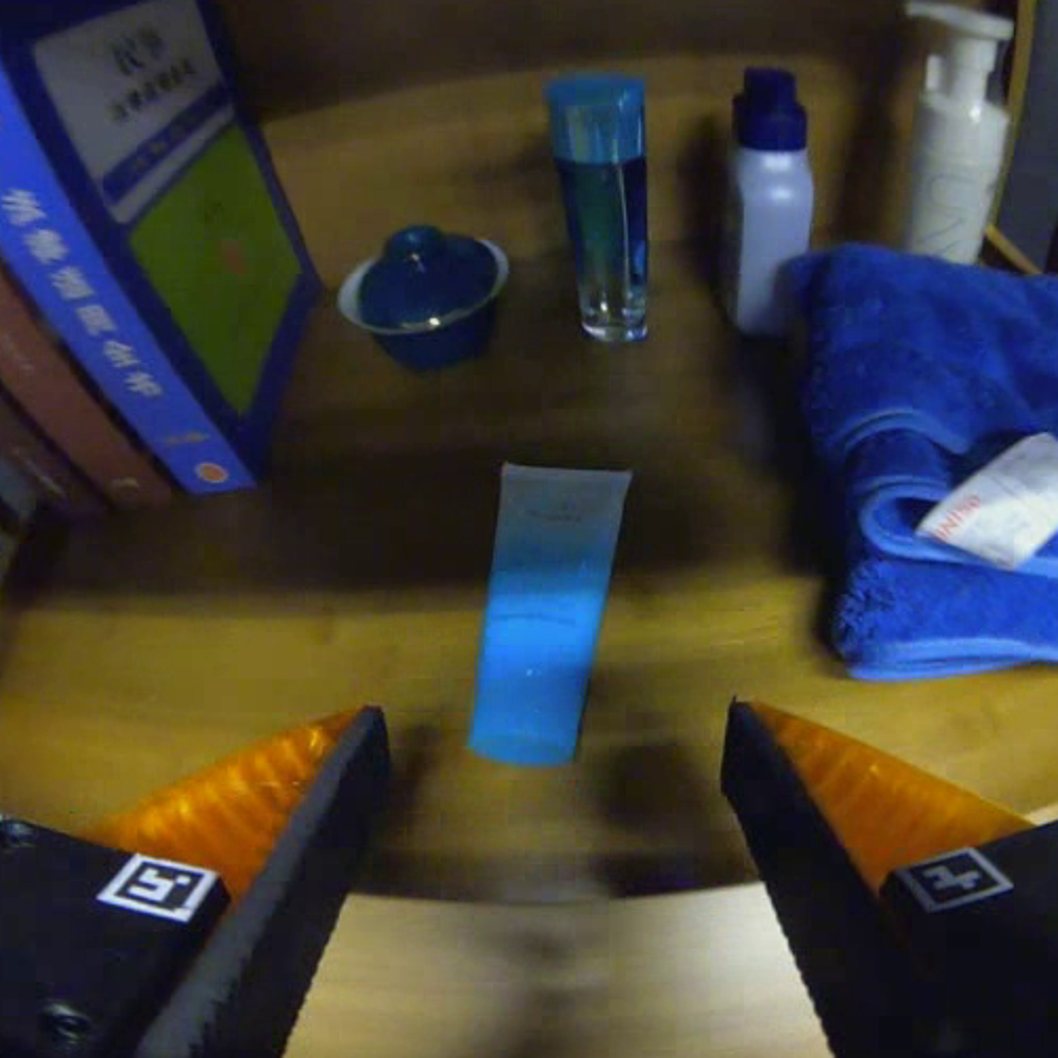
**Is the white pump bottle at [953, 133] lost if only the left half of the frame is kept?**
Yes

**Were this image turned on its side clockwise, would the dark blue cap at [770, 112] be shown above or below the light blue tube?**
Below

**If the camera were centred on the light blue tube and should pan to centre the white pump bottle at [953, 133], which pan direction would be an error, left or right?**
Left

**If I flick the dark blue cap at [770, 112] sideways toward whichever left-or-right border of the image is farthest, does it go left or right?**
Left

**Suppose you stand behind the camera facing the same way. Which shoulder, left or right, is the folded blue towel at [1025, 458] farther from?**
Left

